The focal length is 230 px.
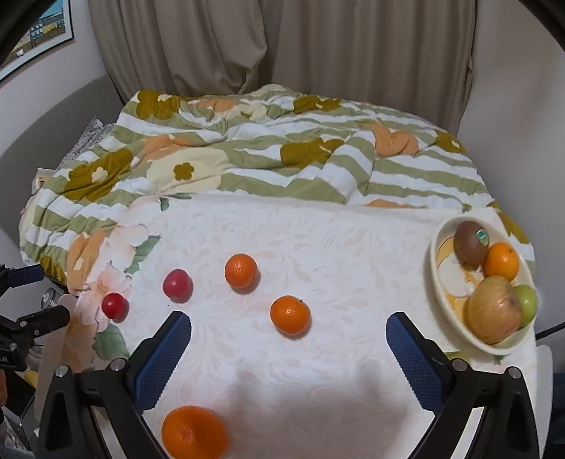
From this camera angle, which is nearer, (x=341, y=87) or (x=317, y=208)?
(x=317, y=208)

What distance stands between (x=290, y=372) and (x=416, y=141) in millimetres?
885

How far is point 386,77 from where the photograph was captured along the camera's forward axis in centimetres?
99.3

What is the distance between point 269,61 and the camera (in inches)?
40.44

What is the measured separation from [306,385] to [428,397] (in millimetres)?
148

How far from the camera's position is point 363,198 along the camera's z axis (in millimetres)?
579

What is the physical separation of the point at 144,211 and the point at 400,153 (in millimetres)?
795

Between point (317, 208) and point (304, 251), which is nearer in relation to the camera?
point (304, 251)

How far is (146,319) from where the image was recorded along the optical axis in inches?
8.61

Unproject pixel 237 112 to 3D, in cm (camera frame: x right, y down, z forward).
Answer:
(-18.5, -48.6, 87.2)

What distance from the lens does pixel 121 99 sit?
1.110 metres

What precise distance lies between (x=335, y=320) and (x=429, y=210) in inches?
9.98

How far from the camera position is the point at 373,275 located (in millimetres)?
244

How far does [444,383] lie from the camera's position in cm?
5.0

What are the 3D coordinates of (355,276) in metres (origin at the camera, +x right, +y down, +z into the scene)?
(0.080, 0.051, 0.246)

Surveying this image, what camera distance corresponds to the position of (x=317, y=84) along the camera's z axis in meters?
1.136

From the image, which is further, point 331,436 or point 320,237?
point 320,237

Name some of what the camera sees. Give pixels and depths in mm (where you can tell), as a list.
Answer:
- yellowish apple [493,309]
- green fruit [527,301]
- kiwi [470,244]: 219 mm
- cream bowl [438,278]
- floral tablecloth [324,248]: 271 mm
